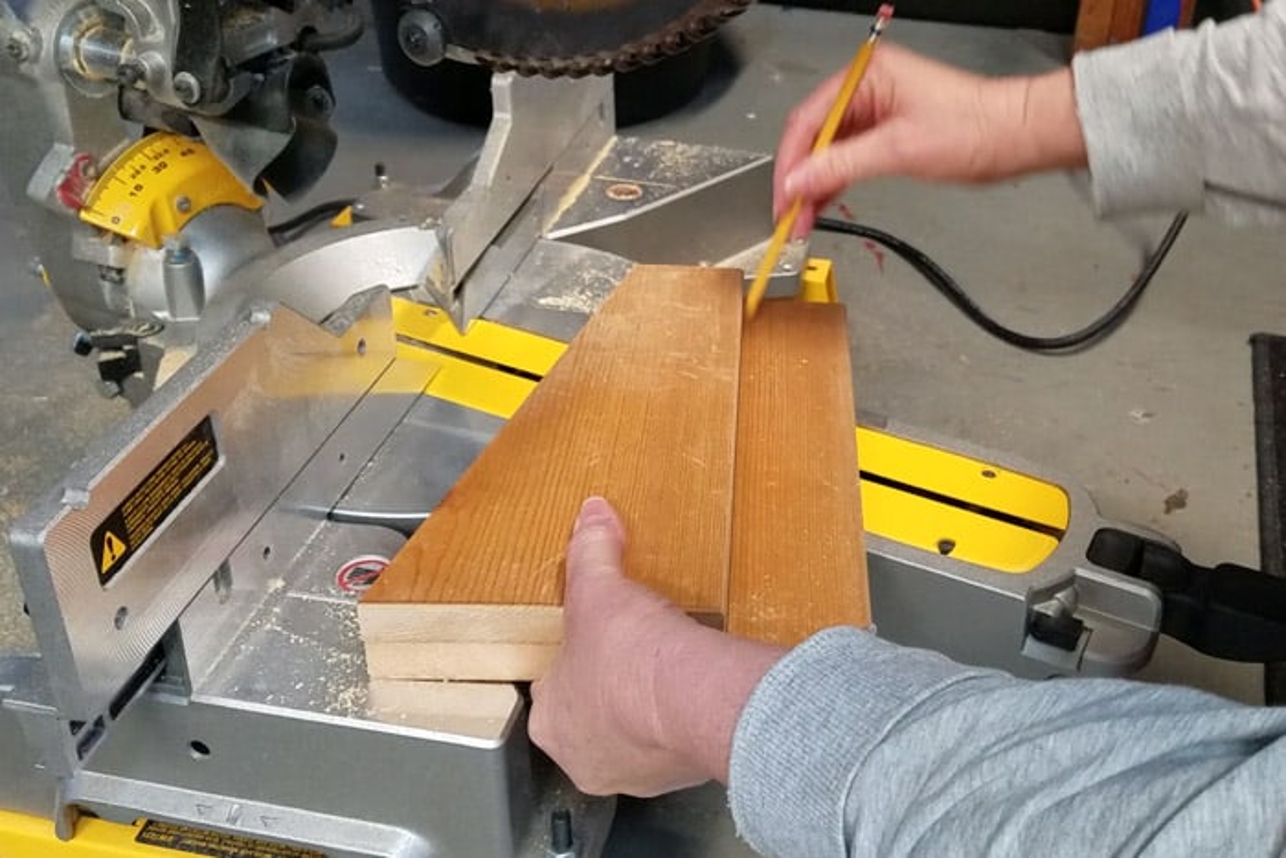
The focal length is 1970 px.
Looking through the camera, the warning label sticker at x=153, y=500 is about 90.3 centimetres away.
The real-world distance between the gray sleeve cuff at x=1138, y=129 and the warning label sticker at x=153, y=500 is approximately 50.2 centimetres.
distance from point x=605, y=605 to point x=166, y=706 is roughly 22.6 centimetres
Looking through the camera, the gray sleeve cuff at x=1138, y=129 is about 96.2 centimetres away.
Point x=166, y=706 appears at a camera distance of 94.8 centimetres.
